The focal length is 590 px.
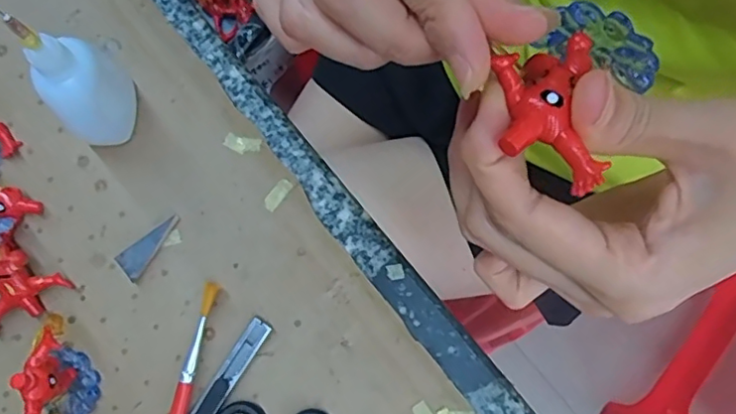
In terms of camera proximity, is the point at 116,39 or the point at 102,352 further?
the point at 116,39

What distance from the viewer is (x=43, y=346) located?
26.8cm

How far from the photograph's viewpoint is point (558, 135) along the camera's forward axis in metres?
0.166

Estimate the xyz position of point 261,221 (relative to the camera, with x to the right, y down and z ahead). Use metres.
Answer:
(-0.057, 0.008, 0.316)

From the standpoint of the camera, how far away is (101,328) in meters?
0.305

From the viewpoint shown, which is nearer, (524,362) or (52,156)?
(52,156)

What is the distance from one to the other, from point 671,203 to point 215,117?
0.775 feet

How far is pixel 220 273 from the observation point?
31.0 cm

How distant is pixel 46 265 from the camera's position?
0.309 metres

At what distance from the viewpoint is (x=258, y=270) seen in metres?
0.310

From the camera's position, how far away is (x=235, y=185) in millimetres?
321

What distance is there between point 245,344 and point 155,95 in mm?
146

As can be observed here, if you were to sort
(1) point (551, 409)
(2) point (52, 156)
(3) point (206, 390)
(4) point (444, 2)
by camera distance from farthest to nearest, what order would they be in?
(1) point (551, 409) → (2) point (52, 156) → (3) point (206, 390) → (4) point (444, 2)

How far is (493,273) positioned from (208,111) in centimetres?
18.8

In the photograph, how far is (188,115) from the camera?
329mm

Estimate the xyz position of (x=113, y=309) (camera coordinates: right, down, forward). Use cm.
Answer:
(-13.3, 5.4, 30.7)

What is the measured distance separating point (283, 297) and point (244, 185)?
0.212 feet

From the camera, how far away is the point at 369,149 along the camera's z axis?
457 millimetres

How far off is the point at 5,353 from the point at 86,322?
0.146ft

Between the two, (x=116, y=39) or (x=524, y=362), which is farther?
(x=524, y=362)

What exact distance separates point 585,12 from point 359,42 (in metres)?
0.067

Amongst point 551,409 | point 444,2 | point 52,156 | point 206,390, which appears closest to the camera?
point 444,2

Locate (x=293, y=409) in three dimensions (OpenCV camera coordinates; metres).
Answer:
(-0.038, 0.102, 0.296)
